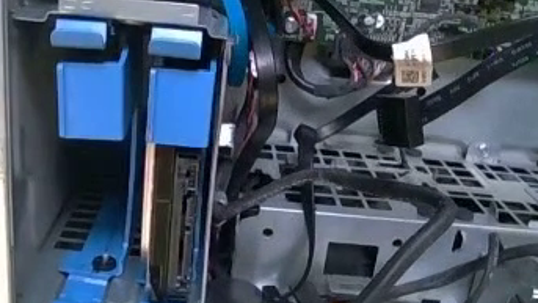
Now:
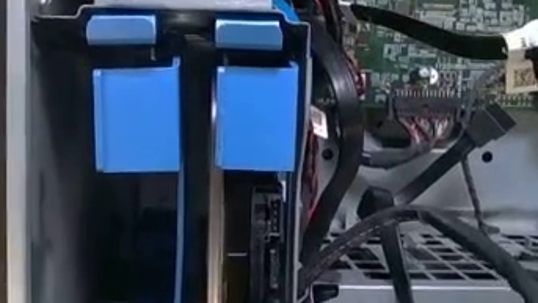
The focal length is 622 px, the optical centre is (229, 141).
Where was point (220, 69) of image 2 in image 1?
[152, 71]
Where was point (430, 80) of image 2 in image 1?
[376, 25]
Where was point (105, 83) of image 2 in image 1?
[66, 74]
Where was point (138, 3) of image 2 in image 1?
[93, 13]
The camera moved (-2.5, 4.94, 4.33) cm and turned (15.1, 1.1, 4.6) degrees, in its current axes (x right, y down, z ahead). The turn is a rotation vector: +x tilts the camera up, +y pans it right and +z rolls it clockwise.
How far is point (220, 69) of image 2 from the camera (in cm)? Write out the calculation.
In image 1: (152, 71)
Lens distortion: small
With the camera's turn undone = (152, 71) rotated by (-15.1, -1.1, -4.6) degrees = (140, 243)
Disparity in y = 243 - 69 = 174 px
Pixels from centre = 243 - 141 = 102 px
Depth = (focal length · move down - pixels from centre · move ahead) / disparity = (622 · 4.94 - 102 · 4.33) / 174 = (3072.68 - 441.66) / 174 = 2631.02 / 174 = 15.1 cm
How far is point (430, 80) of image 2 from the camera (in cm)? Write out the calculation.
In image 1: (376, 25)
Lens distortion: small
With the camera's turn undone = (376, 25) rotated by (-15.1, -1.1, -4.6) degrees = (358, 180)
Disparity in y = 180 - 80 = 100 px
Pixels from centre = 180 - 141 = 39 px
Depth = (focal length · move down - pixels from centre · move ahead) / disparity = (622 · 4.94 - 39 · 4.33) / 100 = (3072.68 - 168.87) / 100 = 2903.81 / 100 = 29.0 cm
